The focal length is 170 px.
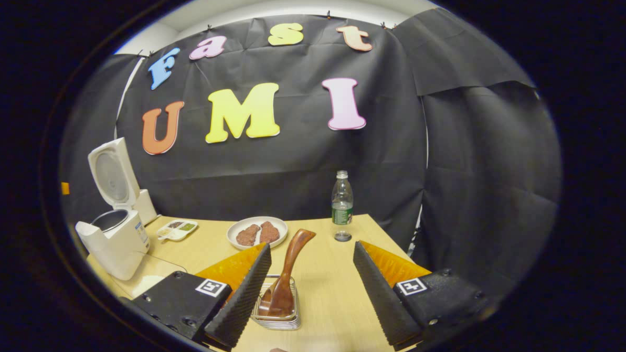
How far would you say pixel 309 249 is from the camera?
0.42 metres

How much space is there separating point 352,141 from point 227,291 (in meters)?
0.75

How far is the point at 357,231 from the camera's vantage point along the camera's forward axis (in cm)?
50.9

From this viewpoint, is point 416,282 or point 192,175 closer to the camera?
point 416,282

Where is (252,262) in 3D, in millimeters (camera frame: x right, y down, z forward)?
(-45, 72, 104)

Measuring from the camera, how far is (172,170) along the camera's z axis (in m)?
0.61

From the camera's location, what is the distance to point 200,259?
33.2 cm

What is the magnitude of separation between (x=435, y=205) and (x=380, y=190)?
1.052 feet

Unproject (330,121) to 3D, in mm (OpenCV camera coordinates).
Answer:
(76, -269, 700)

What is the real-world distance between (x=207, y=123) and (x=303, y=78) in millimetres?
502

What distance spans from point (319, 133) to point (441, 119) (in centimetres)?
60.8

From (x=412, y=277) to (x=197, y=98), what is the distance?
956mm

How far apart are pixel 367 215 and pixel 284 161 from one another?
1.396 feet

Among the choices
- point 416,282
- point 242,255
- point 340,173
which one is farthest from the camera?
point 340,173

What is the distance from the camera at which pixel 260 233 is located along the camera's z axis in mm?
498

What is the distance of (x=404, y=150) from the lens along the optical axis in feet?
2.49

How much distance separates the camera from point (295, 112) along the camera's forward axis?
68.7cm

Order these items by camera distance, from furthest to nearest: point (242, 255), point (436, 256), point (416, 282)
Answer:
1. point (436, 256)
2. point (242, 255)
3. point (416, 282)

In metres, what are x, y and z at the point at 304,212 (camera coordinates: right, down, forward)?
(-0.038, 0.191, 0.762)

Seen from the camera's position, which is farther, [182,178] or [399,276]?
[182,178]

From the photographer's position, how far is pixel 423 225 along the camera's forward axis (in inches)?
30.04

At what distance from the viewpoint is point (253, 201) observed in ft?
2.34

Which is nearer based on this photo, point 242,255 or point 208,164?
point 242,255
